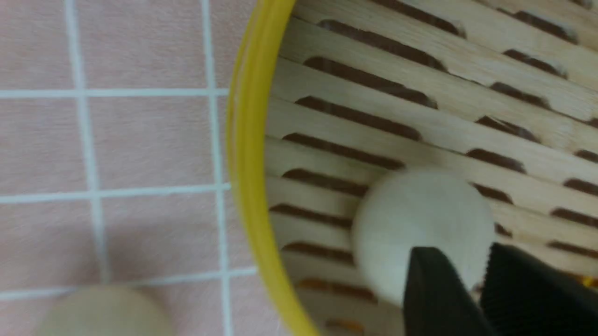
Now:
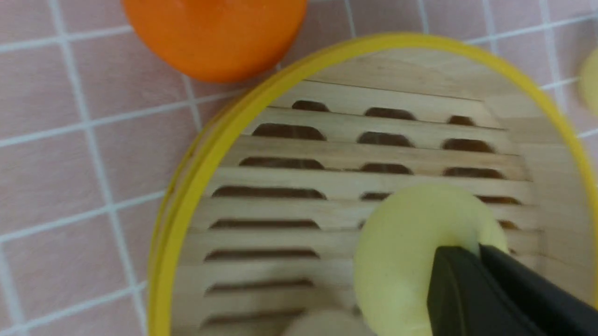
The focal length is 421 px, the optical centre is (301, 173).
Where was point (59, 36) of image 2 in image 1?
out of view
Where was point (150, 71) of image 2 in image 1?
out of view
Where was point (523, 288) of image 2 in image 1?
on the gripper
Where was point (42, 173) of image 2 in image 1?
out of view
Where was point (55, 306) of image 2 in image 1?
[139, 81]
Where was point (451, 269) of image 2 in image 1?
on the gripper
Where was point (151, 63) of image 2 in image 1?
out of view
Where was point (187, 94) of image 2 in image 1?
out of view
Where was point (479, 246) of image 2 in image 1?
on the gripper
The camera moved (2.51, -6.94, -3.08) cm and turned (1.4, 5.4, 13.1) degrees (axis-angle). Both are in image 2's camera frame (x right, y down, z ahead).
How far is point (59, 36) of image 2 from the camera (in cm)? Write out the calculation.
Same point in image 1: out of view, so can't triangulate
Depth by eye ≈ 17.5 cm
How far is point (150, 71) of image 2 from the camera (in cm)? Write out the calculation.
Same point in image 1: out of view, so can't triangulate
Depth by eye ≈ 18.7 cm
